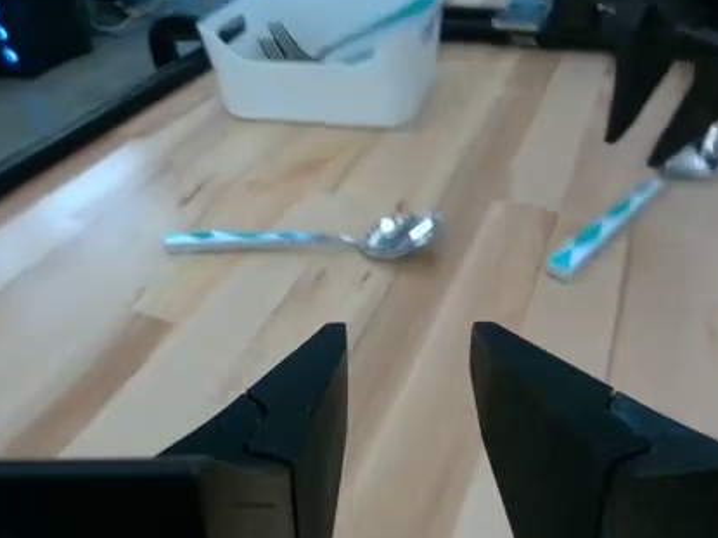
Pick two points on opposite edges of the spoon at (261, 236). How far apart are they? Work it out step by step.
Physical size ≈ 17.5 cm
Opposite edges: (166, 236), (435, 236)
Size in the image = 435 - 166 = 269 px
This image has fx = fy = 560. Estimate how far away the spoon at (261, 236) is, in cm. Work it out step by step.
Distance from the camera = focal length × physical size / size in the image = 560 × 17.5 / 269 = 36.4 cm
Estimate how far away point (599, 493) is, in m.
0.061
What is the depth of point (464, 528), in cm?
21.6
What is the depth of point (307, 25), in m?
0.560
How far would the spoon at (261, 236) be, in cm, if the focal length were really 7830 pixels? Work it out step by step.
Distance from the camera = focal length × physical size / size in the image = 7830 × 17.5 / 269 = 509.4 cm
